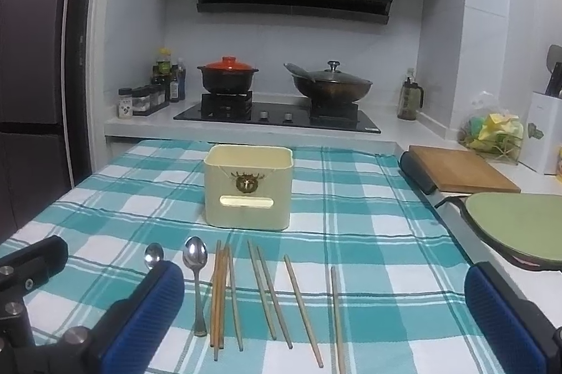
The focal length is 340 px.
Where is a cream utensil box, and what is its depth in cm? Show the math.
Pixel: (246, 179)
Opposite edges: (205, 185), (290, 189)
Span in the image = sqrt((290 - 205)**2 + (189 - 185)**2) = 85 px
Real span ~ 15.4 cm
Depth = focal length * real span / span in the image = 340 * 15.4 / 85 = 61.6 cm
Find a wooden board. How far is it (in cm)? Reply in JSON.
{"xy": [456, 172], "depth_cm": 78.9}
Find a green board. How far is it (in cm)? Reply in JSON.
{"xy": [545, 229], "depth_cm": 52.8}
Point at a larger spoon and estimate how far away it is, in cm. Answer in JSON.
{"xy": [194, 249], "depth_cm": 49.4}
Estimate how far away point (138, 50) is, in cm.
122.1
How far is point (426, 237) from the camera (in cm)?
63.4
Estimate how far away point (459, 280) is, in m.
0.504
